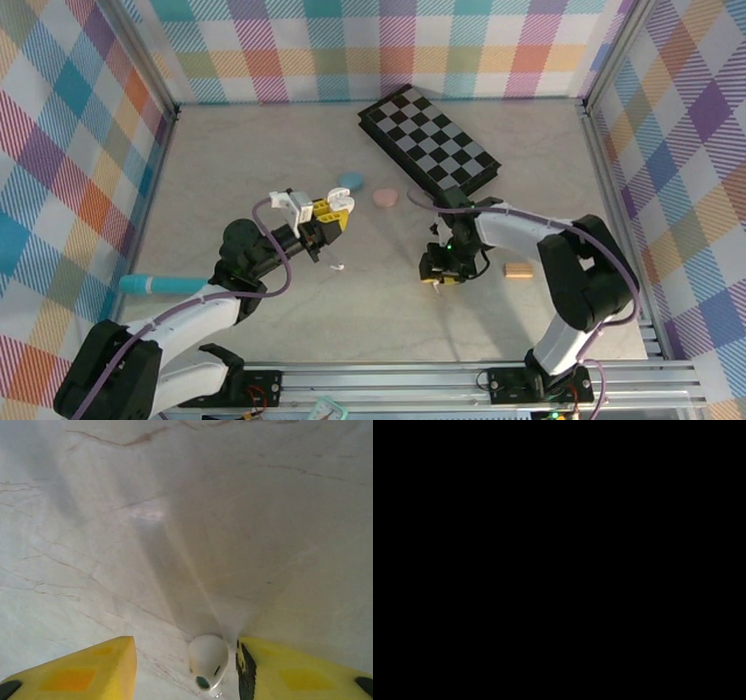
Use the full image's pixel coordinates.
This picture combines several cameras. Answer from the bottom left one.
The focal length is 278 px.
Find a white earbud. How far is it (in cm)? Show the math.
Pixel: (207, 660)
Edges: (208, 634), (208, 693)
Size in the image = 693 - 634 = 59 px
True size: about 2.1 cm
Distance = focal length * true size / size in the image = 278 * 2.1 / 59 = 9.9 cm
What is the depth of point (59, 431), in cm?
7.5
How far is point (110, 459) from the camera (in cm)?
7.3
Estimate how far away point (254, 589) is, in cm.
7.8
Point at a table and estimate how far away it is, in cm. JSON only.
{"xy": [170, 482], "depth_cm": 7.0}
